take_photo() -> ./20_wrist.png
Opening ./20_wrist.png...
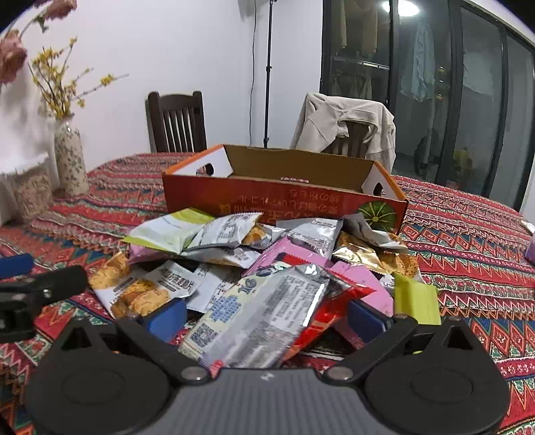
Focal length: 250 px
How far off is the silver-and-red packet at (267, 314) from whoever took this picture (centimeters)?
14.4
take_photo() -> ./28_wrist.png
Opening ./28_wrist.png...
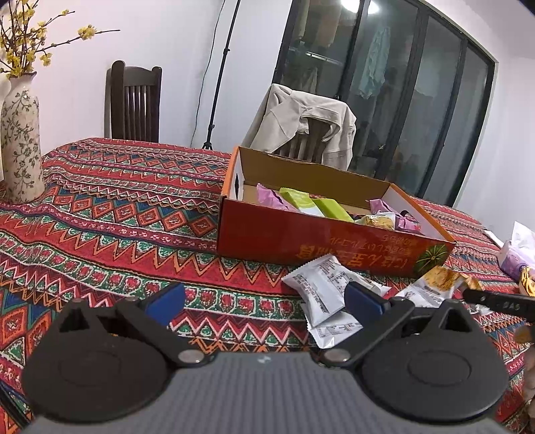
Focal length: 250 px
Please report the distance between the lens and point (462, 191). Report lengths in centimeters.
219.6
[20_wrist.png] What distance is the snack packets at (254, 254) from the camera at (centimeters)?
24.9
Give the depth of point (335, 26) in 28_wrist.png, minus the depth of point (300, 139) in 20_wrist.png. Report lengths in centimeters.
31.4
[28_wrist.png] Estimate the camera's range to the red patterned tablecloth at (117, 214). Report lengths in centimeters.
28.8
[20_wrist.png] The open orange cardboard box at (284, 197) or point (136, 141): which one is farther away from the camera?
point (136, 141)
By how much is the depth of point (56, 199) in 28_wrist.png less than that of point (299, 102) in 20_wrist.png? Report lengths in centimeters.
140.1
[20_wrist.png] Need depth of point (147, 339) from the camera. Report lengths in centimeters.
7.0
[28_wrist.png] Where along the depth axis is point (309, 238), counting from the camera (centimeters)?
26.1
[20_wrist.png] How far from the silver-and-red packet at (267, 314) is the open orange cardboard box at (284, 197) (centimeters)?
18.8
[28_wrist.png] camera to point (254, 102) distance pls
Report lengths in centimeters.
168.0
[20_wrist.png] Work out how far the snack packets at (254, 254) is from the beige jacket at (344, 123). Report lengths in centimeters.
118.7
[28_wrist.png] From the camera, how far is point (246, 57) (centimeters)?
148.7
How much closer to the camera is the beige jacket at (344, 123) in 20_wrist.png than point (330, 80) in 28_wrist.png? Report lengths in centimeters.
65.5
